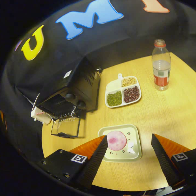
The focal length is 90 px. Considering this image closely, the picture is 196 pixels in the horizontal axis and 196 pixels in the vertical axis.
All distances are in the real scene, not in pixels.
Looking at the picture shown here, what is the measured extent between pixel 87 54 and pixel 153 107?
51.3 cm

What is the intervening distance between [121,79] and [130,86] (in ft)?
0.275

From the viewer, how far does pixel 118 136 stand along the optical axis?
280mm

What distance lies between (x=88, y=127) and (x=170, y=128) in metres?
0.338

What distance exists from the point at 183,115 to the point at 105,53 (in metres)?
0.552

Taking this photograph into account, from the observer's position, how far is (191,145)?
0.104 metres

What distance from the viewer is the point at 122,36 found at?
1.241 ft

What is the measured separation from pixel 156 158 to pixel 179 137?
105mm

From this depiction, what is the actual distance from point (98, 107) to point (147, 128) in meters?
0.256

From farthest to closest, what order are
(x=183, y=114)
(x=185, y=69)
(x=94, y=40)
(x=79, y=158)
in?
1. (x=94, y=40)
2. (x=185, y=69)
3. (x=183, y=114)
4. (x=79, y=158)

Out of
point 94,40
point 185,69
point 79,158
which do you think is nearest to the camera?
point 79,158

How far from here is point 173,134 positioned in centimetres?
16.8

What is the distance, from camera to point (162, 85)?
0.825 ft

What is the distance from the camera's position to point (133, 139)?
244 millimetres

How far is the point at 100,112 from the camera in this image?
40.1cm

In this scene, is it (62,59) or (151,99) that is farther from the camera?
(62,59)

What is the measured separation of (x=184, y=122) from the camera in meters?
0.163

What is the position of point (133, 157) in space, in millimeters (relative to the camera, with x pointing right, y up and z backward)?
(94, -221, -204)

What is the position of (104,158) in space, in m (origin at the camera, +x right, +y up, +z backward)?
(-0.001, -0.255, -0.259)

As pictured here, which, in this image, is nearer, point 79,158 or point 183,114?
point 79,158

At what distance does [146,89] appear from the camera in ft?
1.083

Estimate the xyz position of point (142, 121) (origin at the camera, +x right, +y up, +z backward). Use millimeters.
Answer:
(148, -94, -262)

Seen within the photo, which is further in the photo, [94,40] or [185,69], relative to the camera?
[94,40]
